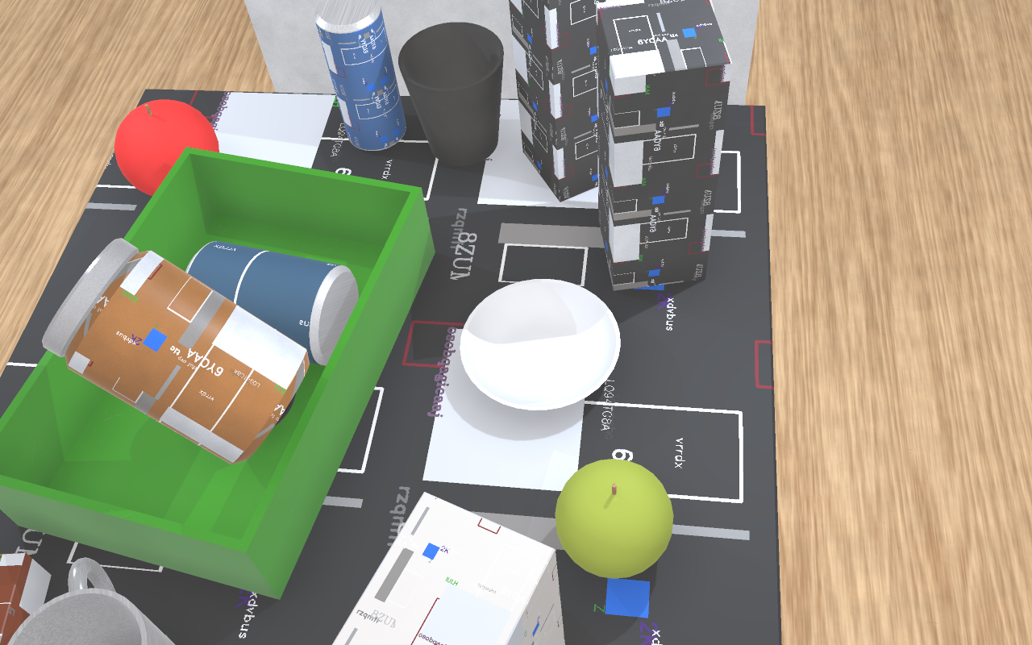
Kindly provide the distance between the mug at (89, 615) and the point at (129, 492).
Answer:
Around 13cm
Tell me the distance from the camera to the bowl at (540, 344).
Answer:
Around 75cm
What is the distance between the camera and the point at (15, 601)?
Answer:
Around 62cm
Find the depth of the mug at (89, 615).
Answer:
Around 58cm
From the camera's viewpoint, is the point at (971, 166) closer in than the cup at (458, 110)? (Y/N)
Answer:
N
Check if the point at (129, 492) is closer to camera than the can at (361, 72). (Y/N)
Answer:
Y
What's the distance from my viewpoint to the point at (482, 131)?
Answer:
Around 84cm
